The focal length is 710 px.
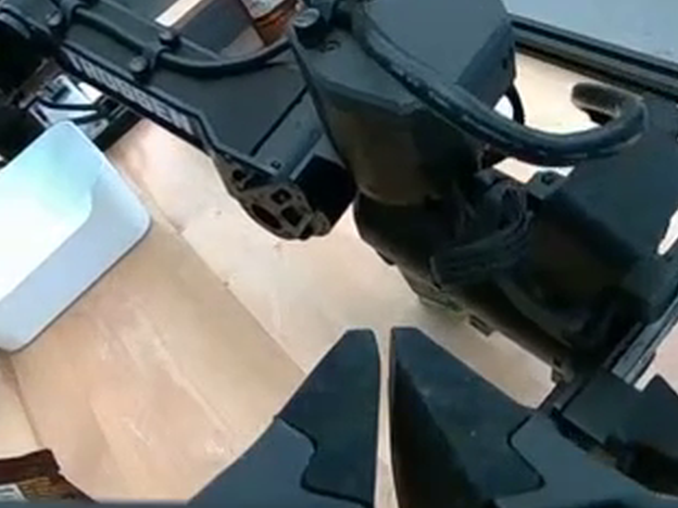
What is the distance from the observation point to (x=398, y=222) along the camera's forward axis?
0.935 feet

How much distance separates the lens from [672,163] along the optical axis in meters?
0.22

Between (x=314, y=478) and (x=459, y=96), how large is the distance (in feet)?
0.54

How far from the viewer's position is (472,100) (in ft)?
0.68

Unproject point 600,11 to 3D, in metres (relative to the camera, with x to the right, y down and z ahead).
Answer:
(0.674, -0.626, 1.824)

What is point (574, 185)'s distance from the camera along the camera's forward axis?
8.52 inches

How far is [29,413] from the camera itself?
565mm

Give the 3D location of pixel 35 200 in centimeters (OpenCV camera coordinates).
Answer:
(-30.0, -5.3, 68.2)

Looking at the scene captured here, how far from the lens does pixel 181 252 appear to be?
0.60m

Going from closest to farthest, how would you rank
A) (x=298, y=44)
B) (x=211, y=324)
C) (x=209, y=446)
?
(x=298, y=44) → (x=209, y=446) → (x=211, y=324)

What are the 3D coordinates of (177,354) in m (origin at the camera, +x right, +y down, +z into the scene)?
(-0.124, 0.076, 0.534)

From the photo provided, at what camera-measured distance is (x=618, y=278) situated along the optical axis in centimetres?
23.1

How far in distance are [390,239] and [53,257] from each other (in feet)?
1.29

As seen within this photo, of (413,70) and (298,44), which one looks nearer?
(413,70)

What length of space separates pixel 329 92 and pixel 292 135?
71 mm

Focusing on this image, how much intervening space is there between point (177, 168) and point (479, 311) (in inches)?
18.52

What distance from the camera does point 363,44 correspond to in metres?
0.23

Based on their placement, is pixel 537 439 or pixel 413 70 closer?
pixel 537 439

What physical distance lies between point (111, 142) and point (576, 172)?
644 millimetres

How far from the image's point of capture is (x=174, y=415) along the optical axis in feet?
1.64

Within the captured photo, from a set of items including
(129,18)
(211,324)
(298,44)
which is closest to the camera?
(298,44)

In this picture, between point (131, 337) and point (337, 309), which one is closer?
point (337, 309)

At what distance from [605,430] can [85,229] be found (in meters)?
0.48
